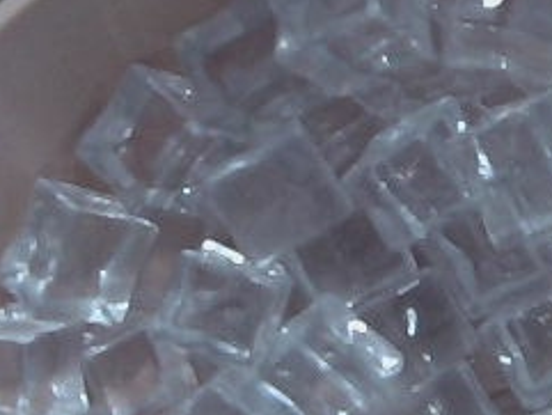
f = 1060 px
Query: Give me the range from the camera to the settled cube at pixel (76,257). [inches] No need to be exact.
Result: It's roughly 8in from the lens.
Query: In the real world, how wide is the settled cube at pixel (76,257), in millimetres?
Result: About 25mm.
